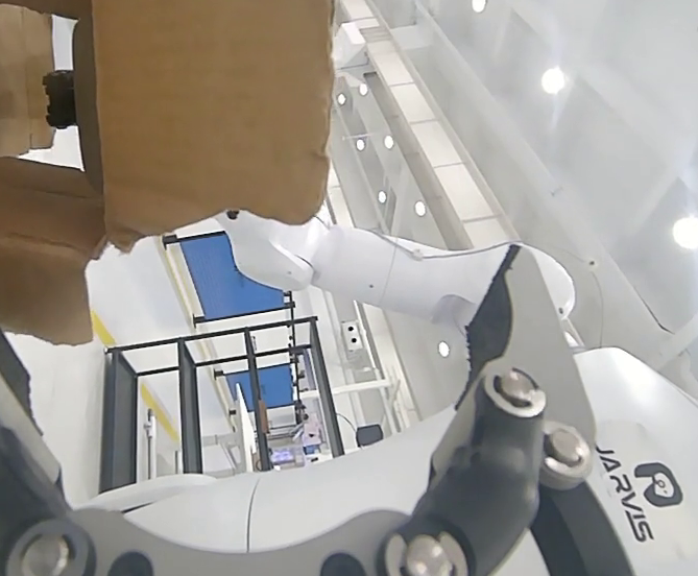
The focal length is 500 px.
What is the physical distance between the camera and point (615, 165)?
476.0 centimetres

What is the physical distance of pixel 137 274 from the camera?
10.624ft

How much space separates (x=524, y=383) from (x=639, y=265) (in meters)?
5.442

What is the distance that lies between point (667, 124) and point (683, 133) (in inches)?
5.27

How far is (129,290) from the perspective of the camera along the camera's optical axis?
3024 mm

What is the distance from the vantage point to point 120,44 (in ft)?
0.257

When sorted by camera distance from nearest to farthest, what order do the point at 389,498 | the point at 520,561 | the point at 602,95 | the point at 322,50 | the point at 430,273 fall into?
the point at 322,50 → the point at 520,561 → the point at 389,498 → the point at 430,273 → the point at 602,95

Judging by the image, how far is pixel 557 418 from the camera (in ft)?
0.309

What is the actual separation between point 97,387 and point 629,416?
2345 millimetres

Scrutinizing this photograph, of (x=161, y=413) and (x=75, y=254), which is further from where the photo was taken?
(x=161, y=413)

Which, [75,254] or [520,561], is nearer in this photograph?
[75,254]

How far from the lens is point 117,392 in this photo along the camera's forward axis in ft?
7.986

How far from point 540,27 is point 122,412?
16.013 feet

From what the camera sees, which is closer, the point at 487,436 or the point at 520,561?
the point at 487,436

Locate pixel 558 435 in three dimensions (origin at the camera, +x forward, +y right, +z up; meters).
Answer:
(0.092, 0.034, -0.024)

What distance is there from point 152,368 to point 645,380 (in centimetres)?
280.3

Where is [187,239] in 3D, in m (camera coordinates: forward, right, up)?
(4.135, -1.375, 0.404)

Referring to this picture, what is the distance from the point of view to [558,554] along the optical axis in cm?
8.5

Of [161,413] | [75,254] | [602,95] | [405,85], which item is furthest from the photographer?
[405,85]

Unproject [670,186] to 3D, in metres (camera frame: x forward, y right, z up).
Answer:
(4.421, 2.567, 0.829)

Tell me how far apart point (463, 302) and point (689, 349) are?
4928 mm

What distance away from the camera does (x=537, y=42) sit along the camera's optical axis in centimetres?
500.8

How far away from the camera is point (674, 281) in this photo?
4.684 m
